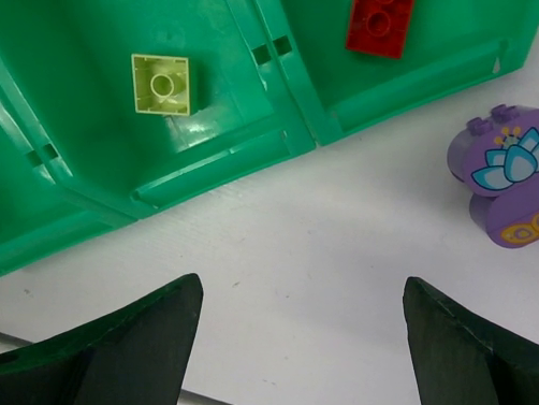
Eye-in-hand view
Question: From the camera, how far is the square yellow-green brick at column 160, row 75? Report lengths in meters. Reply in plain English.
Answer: The square yellow-green brick at column 160, row 75 appears at a camera distance of 0.237 meters.

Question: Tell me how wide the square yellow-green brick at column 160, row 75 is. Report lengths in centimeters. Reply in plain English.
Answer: The breadth of the square yellow-green brick at column 160, row 75 is about 3.1 centimeters.

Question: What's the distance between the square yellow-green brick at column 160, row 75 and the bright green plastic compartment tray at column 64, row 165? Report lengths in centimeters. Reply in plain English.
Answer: The 3D distance between the square yellow-green brick at column 160, row 75 and the bright green plastic compartment tray at column 64, row 165 comes to 7.5 centimeters.

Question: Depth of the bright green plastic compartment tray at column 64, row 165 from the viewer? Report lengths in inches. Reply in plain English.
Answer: Looking through the camera, the bright green plastic compartment tray at column 64, row 165 is about 7.9 inches away.

